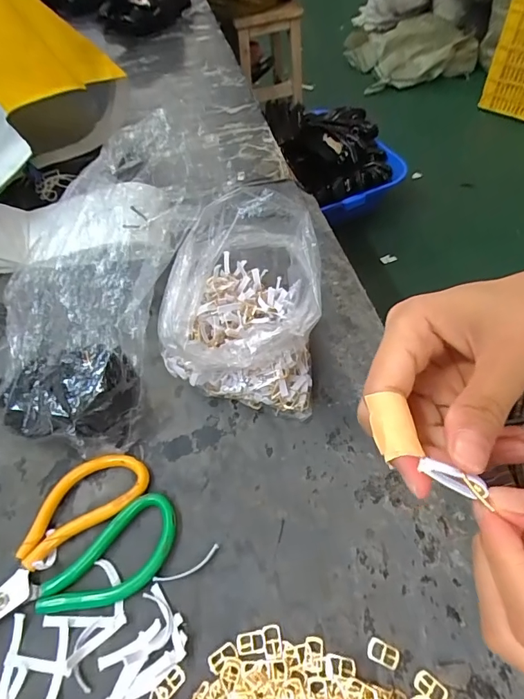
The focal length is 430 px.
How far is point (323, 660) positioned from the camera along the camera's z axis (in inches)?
10.45

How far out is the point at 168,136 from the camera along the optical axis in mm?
381

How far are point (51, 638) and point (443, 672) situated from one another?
24.8cm

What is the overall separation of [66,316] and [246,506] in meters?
0.199

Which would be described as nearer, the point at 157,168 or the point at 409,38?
the point at 157,168

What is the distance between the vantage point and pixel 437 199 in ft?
5.057

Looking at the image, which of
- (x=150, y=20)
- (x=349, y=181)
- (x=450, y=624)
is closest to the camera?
(x=450, y=624)

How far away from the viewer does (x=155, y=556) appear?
30.1 centimetres

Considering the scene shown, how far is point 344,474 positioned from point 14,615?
248mm

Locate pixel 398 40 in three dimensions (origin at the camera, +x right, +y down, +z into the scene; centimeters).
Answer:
(67.3, -152.7, 213.3)

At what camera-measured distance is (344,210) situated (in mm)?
1354

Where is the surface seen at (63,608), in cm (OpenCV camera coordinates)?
(-13.4, 17.5, 29.1)

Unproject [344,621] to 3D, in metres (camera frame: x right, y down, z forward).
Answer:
(0.053, 0.175, 0.278)

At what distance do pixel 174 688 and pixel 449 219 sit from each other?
158.3 cm

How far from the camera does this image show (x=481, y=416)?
0.163 m

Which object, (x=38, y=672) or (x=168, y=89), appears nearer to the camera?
(x=38, y=672)

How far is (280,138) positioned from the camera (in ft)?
4.788

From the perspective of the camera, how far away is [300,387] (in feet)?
1.175

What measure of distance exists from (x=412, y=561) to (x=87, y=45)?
645mm

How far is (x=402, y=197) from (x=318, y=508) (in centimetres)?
142.1

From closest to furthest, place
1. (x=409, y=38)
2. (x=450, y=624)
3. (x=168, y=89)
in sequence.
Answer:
(x=450, y=624) < (x=168, y=89) < (x=409, y=38)

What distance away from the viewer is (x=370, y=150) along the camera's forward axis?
144.4 centimetres

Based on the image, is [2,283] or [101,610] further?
[2,283]
